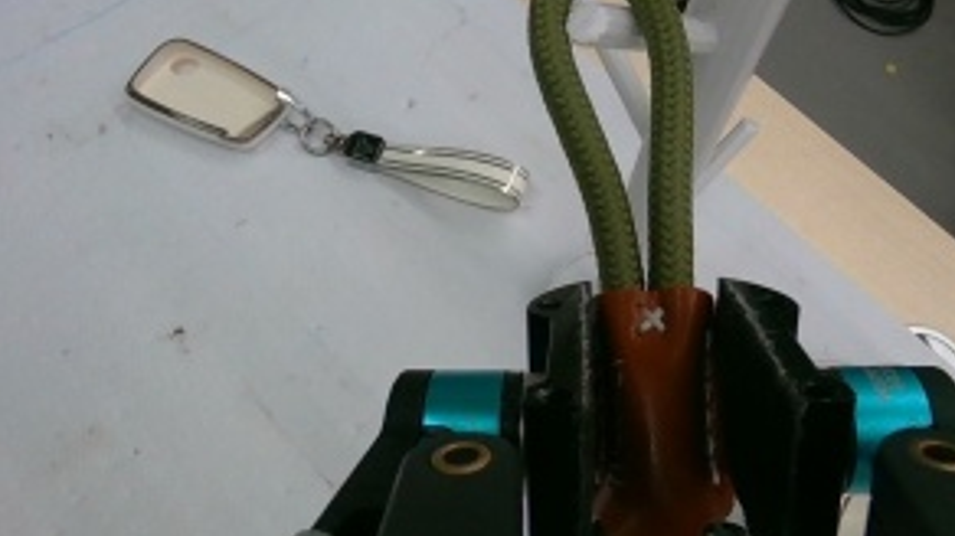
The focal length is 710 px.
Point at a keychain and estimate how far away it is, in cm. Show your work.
Position in the image: (191, 83)
Endpoints: (141, 68), (515, 208)
Size in the image = sqrt((515 - 141)^2 + (208 - 68)^2) = 399 px
True size: about 18.9 cm
Distance = focal length * true size / size in the image = 710 * 18.9 / 399 = 33.6 cm
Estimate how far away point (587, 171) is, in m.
0.106
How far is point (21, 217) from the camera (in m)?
0.314
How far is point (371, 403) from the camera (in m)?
0.304
